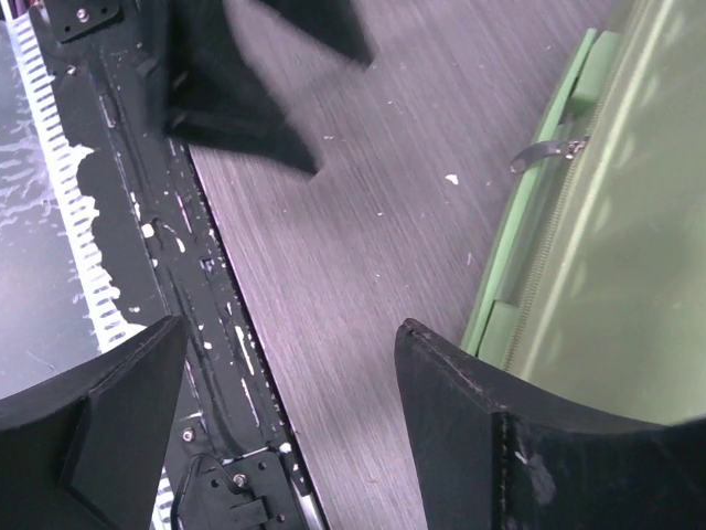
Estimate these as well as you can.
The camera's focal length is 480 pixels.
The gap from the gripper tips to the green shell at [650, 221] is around 5.3 inches.
